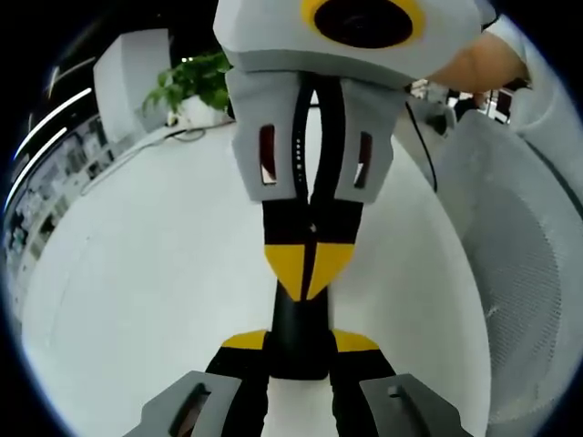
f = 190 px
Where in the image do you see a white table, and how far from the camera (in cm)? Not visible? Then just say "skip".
[164, 255], 17.5 cm
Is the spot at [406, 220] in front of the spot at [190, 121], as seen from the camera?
Yes.
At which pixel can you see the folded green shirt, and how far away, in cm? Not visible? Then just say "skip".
skip
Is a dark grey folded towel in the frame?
No.
